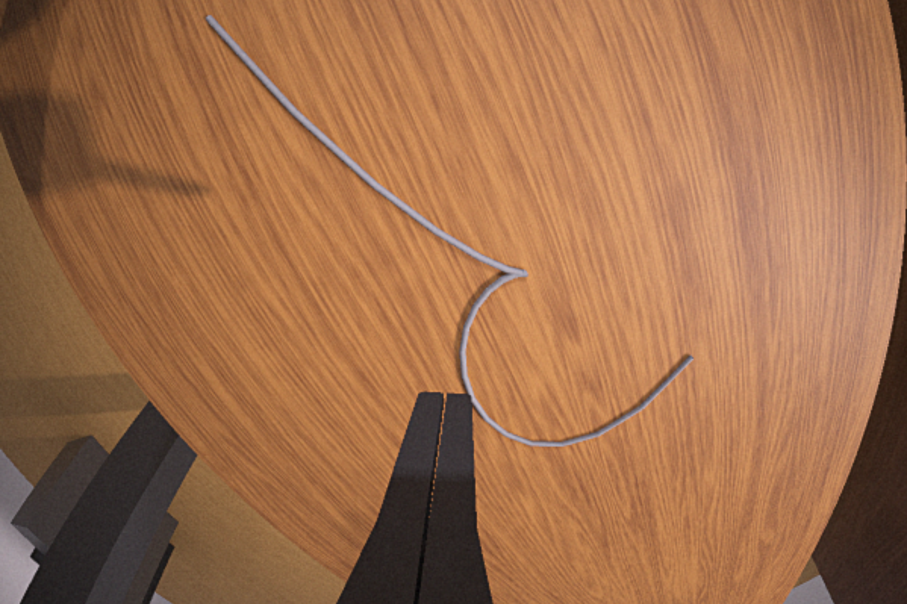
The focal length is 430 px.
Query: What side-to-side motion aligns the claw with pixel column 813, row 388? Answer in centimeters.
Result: It comes to 26.0 cm right.
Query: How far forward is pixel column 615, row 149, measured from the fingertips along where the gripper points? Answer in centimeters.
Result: Something like 10.2 cm.
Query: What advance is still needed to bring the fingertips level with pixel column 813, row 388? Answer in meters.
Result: Still 0.107 m.
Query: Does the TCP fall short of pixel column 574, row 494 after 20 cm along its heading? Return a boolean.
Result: False
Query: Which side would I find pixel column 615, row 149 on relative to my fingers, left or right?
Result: I'm going with right.
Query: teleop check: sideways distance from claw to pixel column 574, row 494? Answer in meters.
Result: About 0.076 m right.
